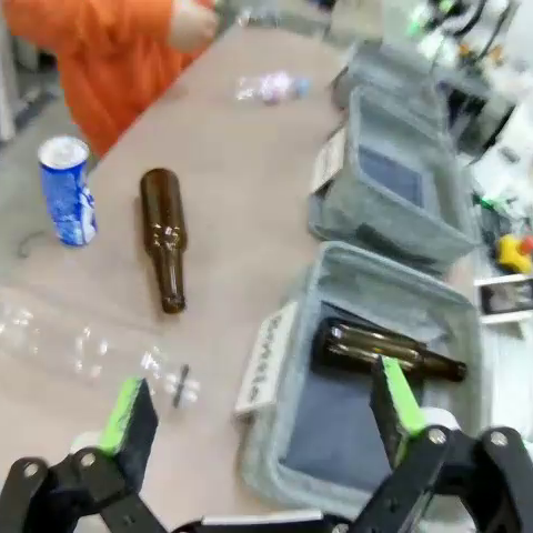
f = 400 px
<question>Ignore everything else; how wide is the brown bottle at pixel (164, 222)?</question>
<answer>4.8 cm</answer>
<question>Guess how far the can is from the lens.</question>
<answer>36.9 cm</answer>
